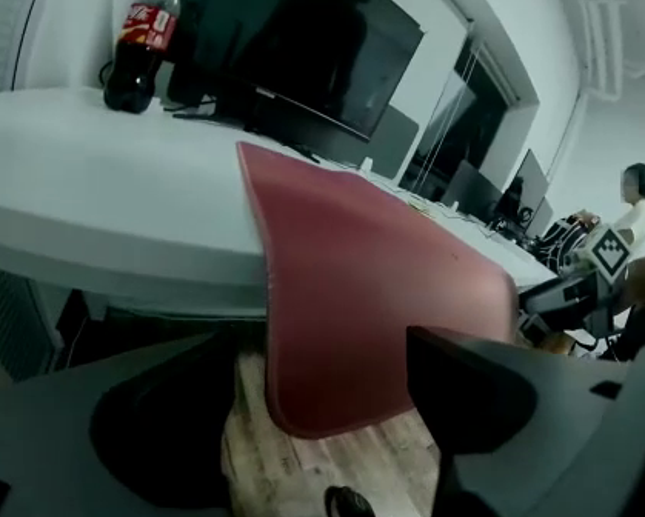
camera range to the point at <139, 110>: 10.6 in
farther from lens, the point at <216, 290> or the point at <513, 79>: the point at <513, 79>
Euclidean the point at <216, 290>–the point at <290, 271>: 1.6 in
